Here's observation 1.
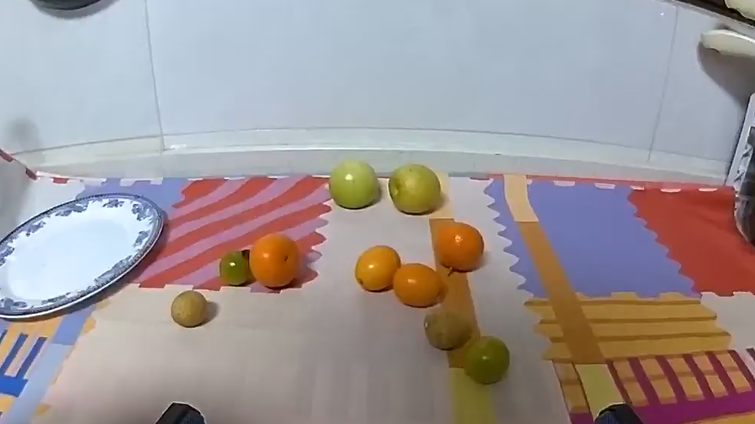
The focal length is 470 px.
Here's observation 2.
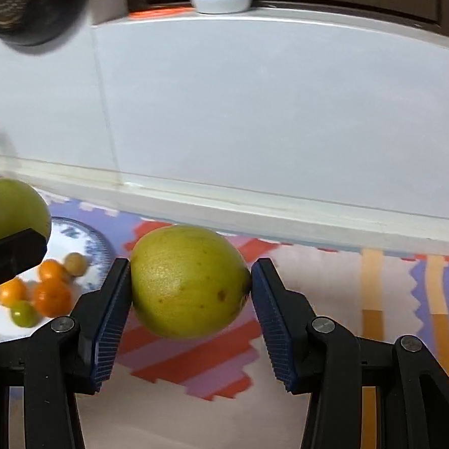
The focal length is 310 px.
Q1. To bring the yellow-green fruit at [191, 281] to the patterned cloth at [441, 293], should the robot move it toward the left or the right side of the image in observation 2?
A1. right

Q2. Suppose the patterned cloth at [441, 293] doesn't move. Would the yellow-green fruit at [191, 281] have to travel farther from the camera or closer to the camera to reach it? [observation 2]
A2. farther

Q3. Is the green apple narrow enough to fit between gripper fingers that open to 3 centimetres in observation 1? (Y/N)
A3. N

